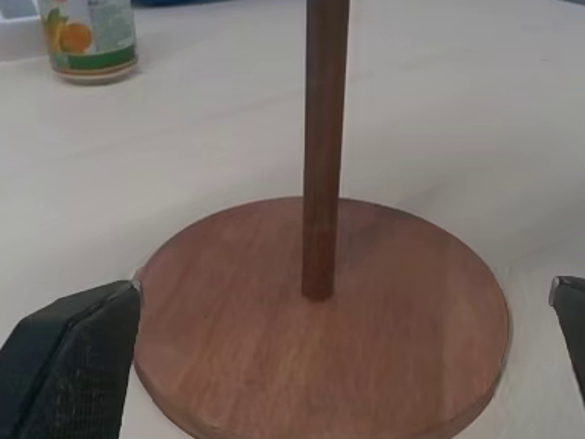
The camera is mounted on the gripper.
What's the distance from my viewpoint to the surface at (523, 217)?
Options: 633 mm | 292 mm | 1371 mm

292 mm

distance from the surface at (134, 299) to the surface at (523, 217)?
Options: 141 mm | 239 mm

239 mm

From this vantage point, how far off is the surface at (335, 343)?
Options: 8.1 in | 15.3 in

8.1 in

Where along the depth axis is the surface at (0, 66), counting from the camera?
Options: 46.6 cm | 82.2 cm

46.6 cm

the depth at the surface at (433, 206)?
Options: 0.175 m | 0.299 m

0.299 m

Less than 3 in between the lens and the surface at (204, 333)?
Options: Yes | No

No

